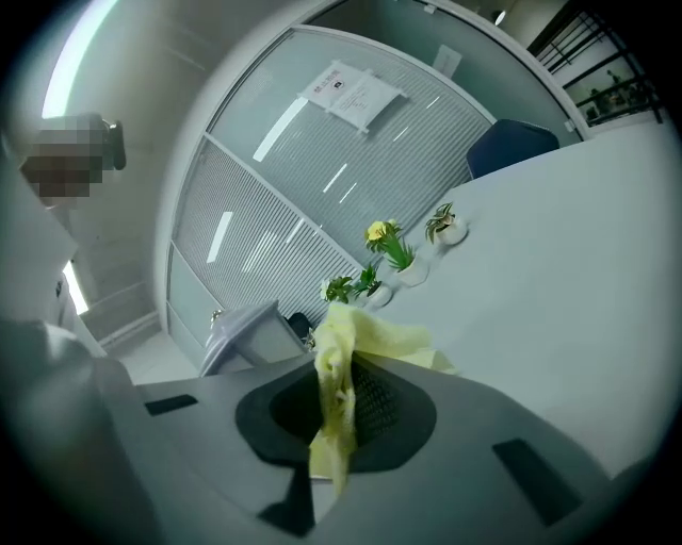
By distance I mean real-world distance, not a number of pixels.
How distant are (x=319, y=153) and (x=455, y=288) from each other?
2.903ft

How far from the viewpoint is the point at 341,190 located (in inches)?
30.53

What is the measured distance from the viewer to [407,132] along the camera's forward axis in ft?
2.01

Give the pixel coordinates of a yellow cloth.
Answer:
(346, 366)

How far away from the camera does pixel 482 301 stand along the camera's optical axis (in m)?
0.15

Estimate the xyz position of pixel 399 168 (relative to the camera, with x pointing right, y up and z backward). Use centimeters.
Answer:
(29.3, 49.5, -68.0)

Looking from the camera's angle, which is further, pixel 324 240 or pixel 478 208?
pixel 324 240

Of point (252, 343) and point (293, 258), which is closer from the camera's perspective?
point (252, 343)

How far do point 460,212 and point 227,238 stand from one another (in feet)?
4.33

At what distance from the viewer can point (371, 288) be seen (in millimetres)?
381

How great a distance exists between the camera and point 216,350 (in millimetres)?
70

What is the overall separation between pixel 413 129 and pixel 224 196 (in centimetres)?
124.2

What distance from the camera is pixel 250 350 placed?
84 mm

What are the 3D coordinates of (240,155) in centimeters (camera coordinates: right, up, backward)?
(-65.3, 75.9, -83.2)

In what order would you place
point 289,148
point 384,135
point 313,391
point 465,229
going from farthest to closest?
point 289,148
point 384,135
point 465,229
point 313,391

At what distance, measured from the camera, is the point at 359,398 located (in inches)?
3.47

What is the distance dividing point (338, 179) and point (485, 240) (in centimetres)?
73.6

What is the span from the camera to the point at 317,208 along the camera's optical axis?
0.83 m
